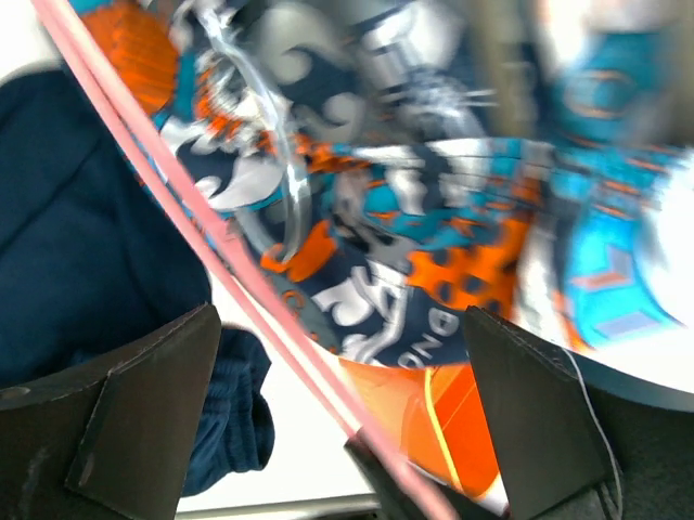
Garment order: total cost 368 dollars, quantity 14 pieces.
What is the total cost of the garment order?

The total cost of the garment order is 368 dollars.

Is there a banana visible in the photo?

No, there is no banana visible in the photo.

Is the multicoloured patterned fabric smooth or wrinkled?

Wrinkled

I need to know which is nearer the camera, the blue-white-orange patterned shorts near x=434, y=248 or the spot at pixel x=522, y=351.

Going with the spot at pixel x=522, y=351.

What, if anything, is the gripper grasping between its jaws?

The gripper does not appear to be grasping anything.

